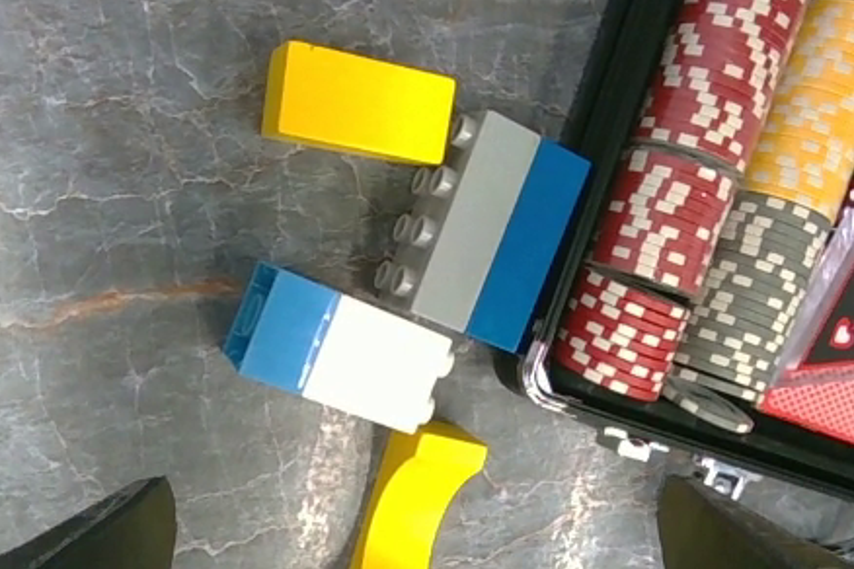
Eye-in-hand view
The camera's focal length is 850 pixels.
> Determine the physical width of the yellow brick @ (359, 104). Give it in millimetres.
26mm
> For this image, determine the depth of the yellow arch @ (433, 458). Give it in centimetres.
27.4cm
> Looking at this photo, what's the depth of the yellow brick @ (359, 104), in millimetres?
237mm
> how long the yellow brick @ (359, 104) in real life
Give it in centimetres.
5.2cm
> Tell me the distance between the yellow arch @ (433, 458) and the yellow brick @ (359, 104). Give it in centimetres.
11.1cm
